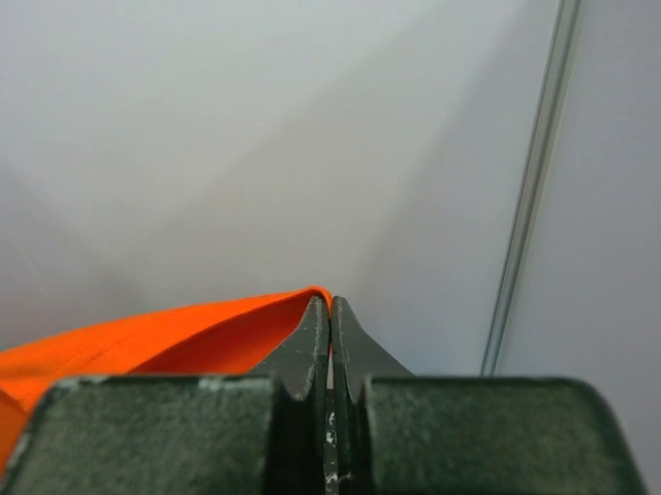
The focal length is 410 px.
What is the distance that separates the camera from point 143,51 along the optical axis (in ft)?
2.082

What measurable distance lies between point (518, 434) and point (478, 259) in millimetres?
795

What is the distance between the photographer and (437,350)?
890 millimetres

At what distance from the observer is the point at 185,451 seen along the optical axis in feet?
0.100

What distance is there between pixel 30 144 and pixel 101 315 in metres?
0.377

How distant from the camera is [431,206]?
2.412 ft

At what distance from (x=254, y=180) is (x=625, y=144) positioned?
21.86 inches

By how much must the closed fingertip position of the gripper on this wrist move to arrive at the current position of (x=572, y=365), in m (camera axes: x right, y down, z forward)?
(0.342, 0.143, 0.424)

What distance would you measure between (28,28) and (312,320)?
0.788m

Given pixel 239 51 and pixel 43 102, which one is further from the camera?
pixel 43 102

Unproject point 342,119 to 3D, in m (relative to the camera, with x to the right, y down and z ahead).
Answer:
(0.013, -0.221, 0.671)

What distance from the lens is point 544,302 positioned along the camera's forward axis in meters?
0.664

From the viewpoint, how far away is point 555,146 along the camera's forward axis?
0.652m

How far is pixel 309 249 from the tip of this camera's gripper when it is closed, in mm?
641

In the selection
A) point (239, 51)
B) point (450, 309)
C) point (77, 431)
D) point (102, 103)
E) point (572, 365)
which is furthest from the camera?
point (450, 309)

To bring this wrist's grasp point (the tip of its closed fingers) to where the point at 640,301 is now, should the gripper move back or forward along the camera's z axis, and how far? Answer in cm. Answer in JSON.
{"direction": "forward", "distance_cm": 30.3}

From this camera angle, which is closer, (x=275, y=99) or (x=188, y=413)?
(x=188, y=413)

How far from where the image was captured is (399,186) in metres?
0.720

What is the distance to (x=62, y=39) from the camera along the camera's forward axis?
632mm

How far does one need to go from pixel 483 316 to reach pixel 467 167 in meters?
0.325

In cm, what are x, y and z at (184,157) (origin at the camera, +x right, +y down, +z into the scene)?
(-26.6, -16.8, 71.3)

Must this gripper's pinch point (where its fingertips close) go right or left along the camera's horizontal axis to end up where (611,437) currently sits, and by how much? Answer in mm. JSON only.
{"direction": "right", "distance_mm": 24}

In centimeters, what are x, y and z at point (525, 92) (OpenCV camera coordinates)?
(30.4, -25.5, 63.9)

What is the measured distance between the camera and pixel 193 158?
714 mm

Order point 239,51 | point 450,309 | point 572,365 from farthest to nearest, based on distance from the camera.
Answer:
1. point 450,309
2. point 239,51
3. point 572,365

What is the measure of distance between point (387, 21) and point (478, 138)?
23.7 centimetres
